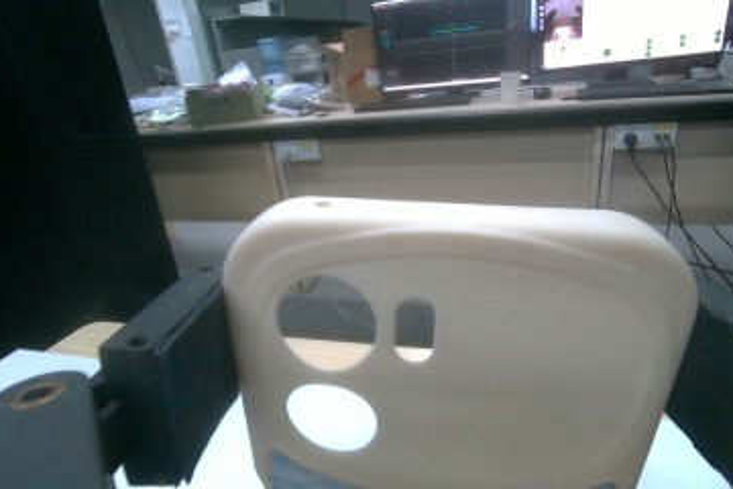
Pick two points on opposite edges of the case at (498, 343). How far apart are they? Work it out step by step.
Physical size: about 7.9 cm
Opposite edges: (235, 343), (685, 343)
Size in the image = 685 - 235 = 450 px
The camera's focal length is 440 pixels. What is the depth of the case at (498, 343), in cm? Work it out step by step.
Depth = focal length * physical size / size in the image = 440 * 7.9 / 450 = 7.7 cm
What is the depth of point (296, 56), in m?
4.213
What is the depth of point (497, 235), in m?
0.070
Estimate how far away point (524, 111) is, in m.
1.279
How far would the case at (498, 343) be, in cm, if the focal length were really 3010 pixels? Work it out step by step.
Depth = focal length * physical size / size in the image = 3010 * 7.9 / 450 = 52.8 cm
